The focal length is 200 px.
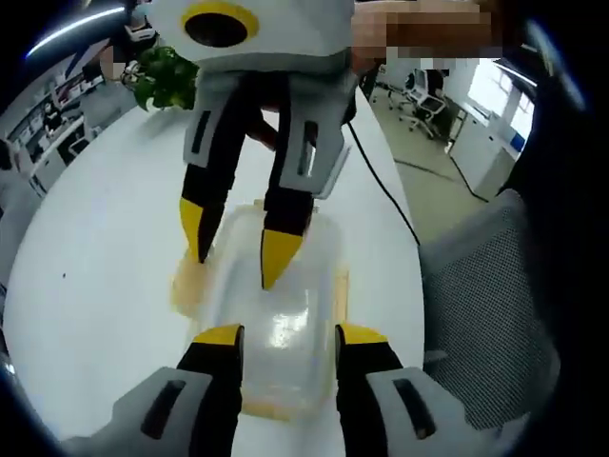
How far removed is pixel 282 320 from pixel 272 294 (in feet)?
0.100

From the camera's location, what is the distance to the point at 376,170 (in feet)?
1.166

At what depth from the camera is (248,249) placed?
24.2 cm

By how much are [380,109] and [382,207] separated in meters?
3.218

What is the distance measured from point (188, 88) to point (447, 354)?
772 millimetres

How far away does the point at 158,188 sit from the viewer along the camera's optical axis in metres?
0.299

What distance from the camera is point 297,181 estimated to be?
96mm

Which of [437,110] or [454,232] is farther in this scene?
[437,110]

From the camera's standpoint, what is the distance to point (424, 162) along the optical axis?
184.0 centimetres

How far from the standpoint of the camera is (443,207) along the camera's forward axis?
147.8cm

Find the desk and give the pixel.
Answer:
(104, 238)

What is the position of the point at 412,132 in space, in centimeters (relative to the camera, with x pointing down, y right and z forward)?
(-136.2, 158.0, 224.6)

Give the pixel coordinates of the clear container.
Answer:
[276, 313]

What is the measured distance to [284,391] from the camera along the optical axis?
5.94 inches

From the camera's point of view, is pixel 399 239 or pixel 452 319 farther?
pixel 399 239

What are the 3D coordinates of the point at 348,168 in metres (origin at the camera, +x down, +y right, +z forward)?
(-0.113, 0.091, 0.349)

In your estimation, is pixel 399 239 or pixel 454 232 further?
pixel 399 239

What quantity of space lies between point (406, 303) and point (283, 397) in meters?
0.177

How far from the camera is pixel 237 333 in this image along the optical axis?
0.306 feet
